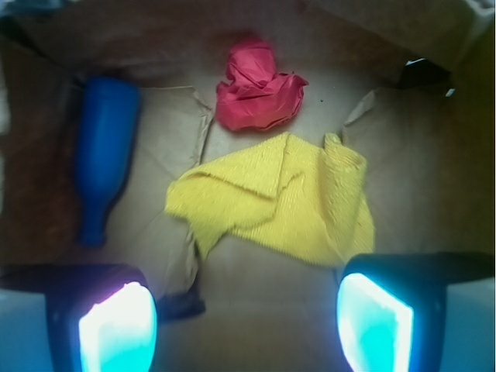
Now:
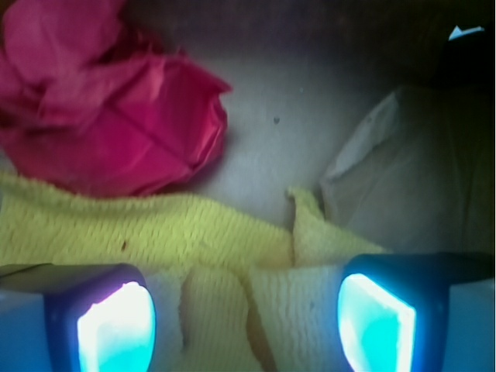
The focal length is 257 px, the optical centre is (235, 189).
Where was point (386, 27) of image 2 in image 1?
[374, 60]
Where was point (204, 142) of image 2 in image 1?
[295, 106]
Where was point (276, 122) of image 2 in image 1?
[321, 101]
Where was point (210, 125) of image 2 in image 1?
[298, 98]
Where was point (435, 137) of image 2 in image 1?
[396, 111]
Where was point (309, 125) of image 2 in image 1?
[337, 103]
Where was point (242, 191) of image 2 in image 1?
[304, 131]
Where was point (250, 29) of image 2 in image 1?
[313, 59]
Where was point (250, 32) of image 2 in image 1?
[313, 61]
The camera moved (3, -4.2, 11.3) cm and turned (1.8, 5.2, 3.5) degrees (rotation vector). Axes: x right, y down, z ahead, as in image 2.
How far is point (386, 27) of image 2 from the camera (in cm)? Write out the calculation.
Same point in image 1: (374, 60)
Lens distortion: too large to triangulate
Depth by eye ≈ 7.8 cm
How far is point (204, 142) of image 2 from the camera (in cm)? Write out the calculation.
Same point in image 1: (295, 106)
Lens distortion: small
Without the rotation = (295, 106) rotated by (-1.8, -5.2, -3.5) degrees = (266, 113)
Disparity in x = 266 - 204 = 62 px
Pixels from centre = 266 - 235 = 31 px
Depth = (focal length × move right - pixels from centre × move ahead) / disparity = (257 × 3 - 31 × 11.3) / 62 = (771 - 350.3) / 62 = 420.7 / 62 = 6.8 cm
